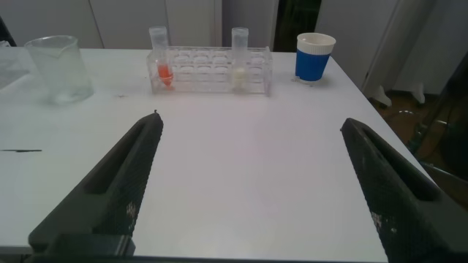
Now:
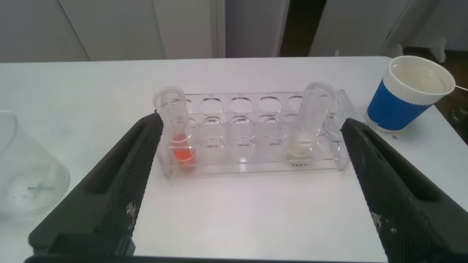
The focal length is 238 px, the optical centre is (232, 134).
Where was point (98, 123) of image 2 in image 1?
[117, 69]
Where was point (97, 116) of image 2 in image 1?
[117, 66]
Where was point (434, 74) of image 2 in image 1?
[328, 40]
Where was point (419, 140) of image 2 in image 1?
[328, 87]
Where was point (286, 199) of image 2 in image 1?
[226, 103]
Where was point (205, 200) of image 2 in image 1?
[174, 100]
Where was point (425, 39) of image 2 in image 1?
[405, 84]
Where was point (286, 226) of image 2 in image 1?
[221, 113]
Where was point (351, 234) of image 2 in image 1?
[263, 118]
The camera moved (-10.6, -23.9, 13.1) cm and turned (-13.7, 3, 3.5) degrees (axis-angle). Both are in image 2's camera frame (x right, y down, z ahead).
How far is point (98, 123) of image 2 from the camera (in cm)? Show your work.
Same point in image 1: (117, 69)
Lens distortion: small
Corrected for the turn = (117, 69) rotated by (13.7, -3, -3.5) degrees = (82, 8)
Disparity in y = 8 - 123 = -115 px
Pixels from centre = 8 - 134 = -126 px
Depth = (focal length * move down - pixels from centre * move ahead) / disparity = (238 * (-23.9) - (-126) * 13.1) / (-115) = (-5688.2 - (-1650.6)) / (-115) = -4037.6 / (-115) = 35.1 cm
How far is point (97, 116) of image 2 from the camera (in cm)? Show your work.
Same point in image 1: (117, 66)
Lens distortion: small
Corrected for the turn = (117, 66) rotated by (13.7, -3, -3.5) degrees = (82, 4)
Disparity in y = 4 - 116 = -112 px
Pixels from centre = 4 - 134 = -130 px
Depth = (focal length * move down - pixels from centre * move ahead) / disparity = (238 * (-23.9) - (-130) * 13.1) / (-112) = (-5688.2 - (-1703)) / (-112) = -3985.2 / (-112) = 35.6 cm
